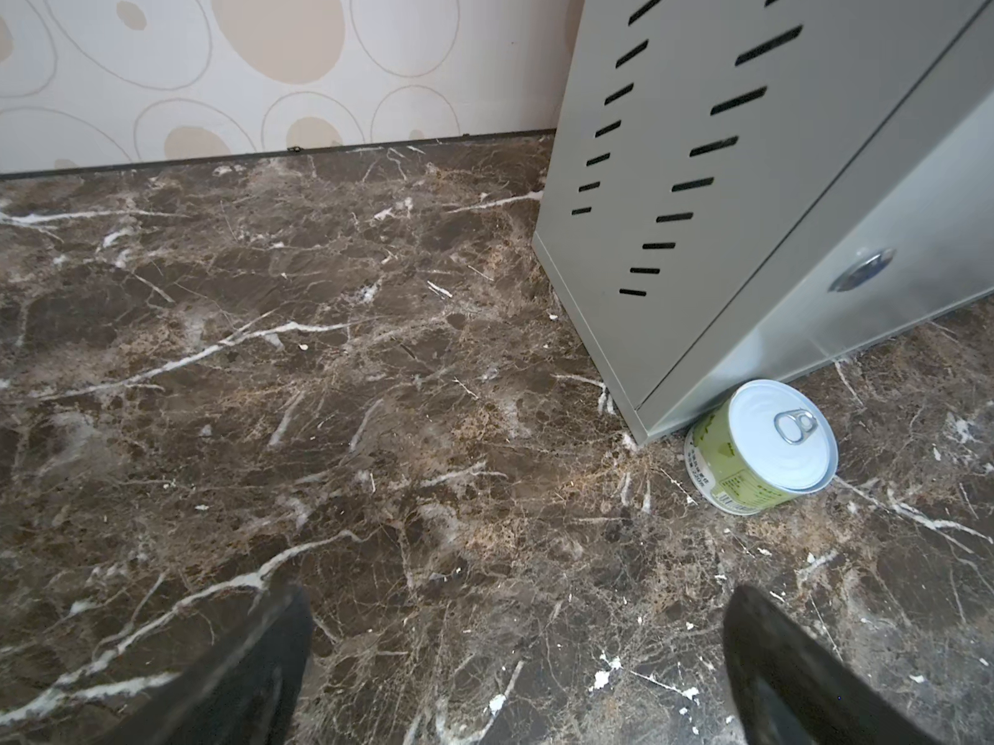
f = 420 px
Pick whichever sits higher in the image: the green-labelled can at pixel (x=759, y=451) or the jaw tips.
In the image, the green-labelled can at pixel (x=759, y=451) appears higher than the jaw tips.
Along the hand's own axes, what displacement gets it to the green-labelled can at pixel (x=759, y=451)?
It's 16.0 centimetres to the right, 7.6 centimetres down and 15.6 centimetres forward in the gripper's frame.
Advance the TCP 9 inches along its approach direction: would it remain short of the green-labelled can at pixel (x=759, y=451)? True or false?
False
